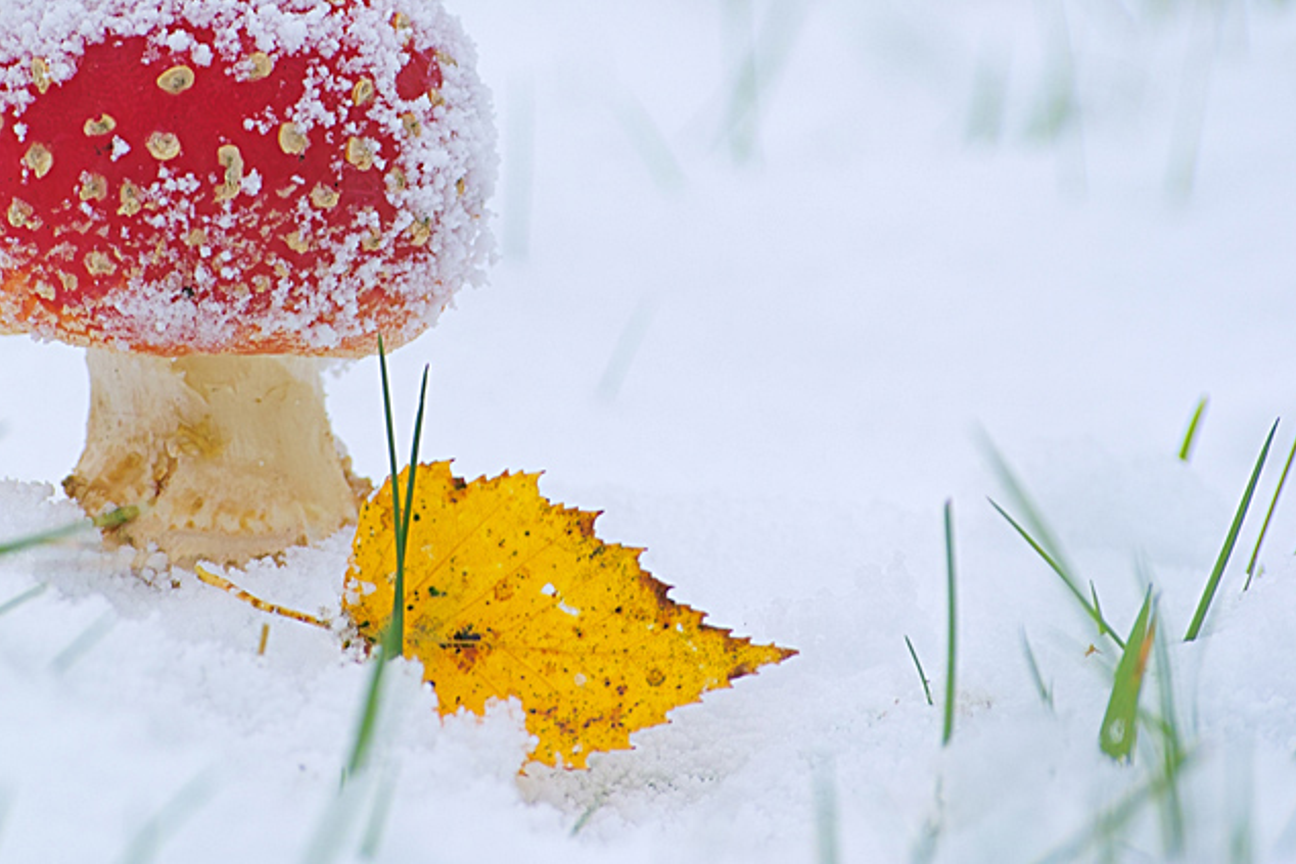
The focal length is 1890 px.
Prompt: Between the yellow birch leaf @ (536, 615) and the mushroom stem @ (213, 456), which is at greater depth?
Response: the mushroom stem

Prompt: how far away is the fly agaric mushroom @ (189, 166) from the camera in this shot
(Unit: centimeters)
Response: 18.8 centimeters

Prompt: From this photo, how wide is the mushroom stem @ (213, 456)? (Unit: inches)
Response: 0.9 inches

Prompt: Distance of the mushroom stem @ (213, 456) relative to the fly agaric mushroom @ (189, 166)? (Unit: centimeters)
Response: 4.0 centimeters

